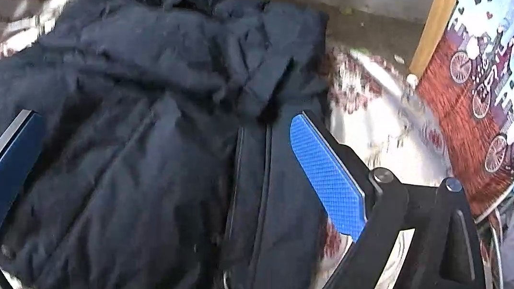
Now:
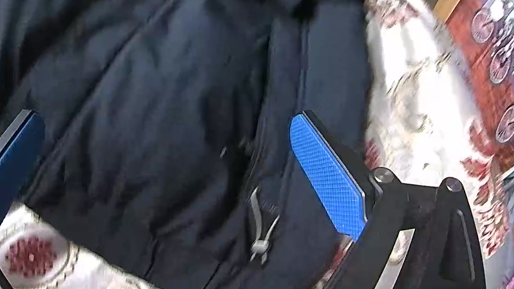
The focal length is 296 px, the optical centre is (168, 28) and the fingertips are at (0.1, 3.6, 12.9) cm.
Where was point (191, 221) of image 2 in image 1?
out of view
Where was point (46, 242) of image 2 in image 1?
out of view
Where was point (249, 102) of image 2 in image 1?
[218, 204]
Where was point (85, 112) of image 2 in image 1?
[81, 221]
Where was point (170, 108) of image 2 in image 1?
[151, 215]
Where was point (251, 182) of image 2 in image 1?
[222, 267]
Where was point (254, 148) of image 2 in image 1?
[224, 241]
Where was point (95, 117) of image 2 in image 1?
[90, 225]
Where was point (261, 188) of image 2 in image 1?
[231, 271]
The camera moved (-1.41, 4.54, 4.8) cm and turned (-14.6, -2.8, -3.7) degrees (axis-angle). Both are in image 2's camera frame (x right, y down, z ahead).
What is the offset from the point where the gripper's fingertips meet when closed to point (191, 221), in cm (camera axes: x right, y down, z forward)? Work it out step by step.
In image 1: out of view, so can't triangulate
Depth by eye: about 17.8 cm
Right of the camera: about 1.6 cm
Down from the camera: about 13.7 cm
From the fingertips = (right, down, depth) - fingertips = (1.6, 13.7, 17.8) - (0.1, 3.6, 12.9) = (1.5, 10.1, 4.9) cm
Would the fingertips close on that exact spot? no
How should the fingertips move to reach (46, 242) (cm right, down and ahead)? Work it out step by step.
In image 1: out of view, so can't triangulate
Depth by eye: about 16.0 cm
Right of the camera: about -9.0 cm
Down from the camera: about 15.7 cm
From the fingertips = (right, down, depth) - fingertips = (-9.0, 15.7, 16.0) - (0.1, 3.6, 12.9) = (-9.1, 12.1, 3.1) cm
Would the fingertips close on that exact spot? no
